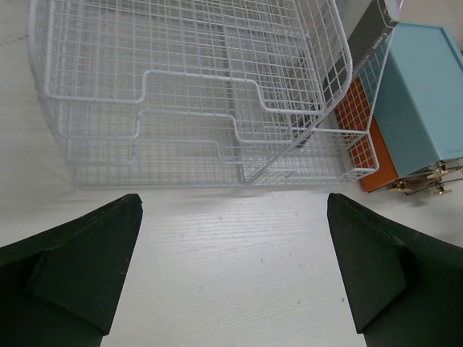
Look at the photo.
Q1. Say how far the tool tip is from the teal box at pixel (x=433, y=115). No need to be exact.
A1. The teal box is 393 mm away.

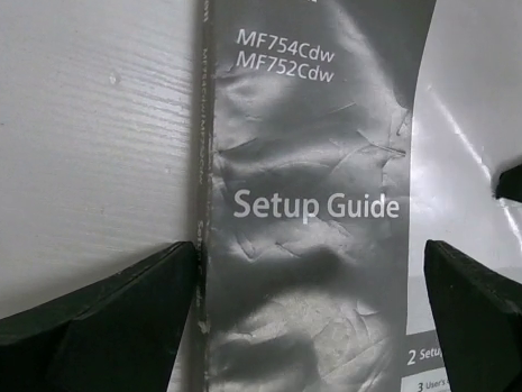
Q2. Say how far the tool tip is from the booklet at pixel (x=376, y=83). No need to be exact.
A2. The booklet at pixel (x=376, y=83) is 74 mm away.

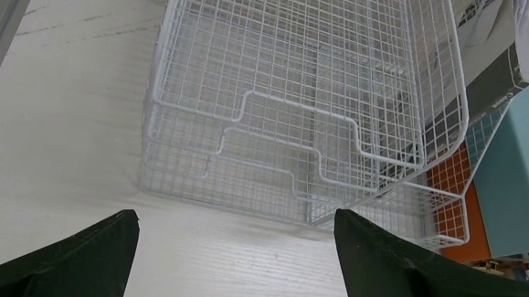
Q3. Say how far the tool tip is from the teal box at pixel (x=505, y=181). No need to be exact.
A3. The teal box is 422 mm away.

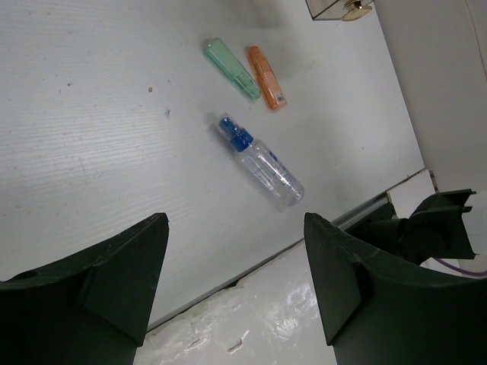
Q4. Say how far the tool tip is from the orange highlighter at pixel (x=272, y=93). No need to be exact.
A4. The orange highlighter at pixel (x=272, y=93) is 268 mm away.

